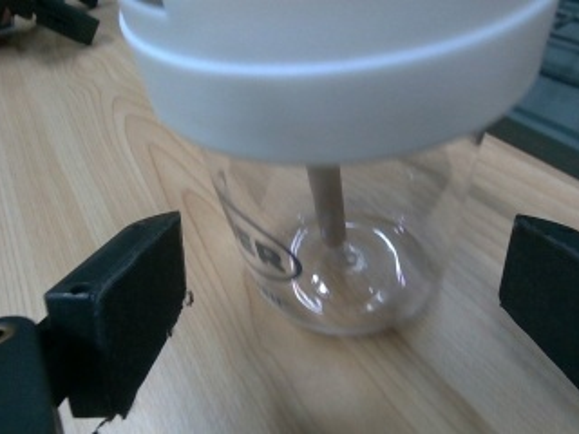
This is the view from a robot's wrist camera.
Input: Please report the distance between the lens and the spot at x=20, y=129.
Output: Approximately 255 mm.
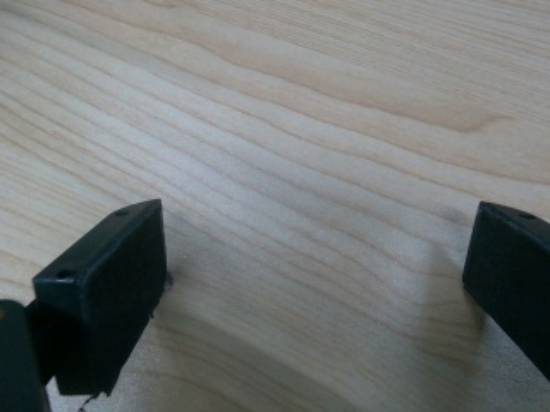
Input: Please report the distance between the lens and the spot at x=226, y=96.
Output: Approximately 132 mm.
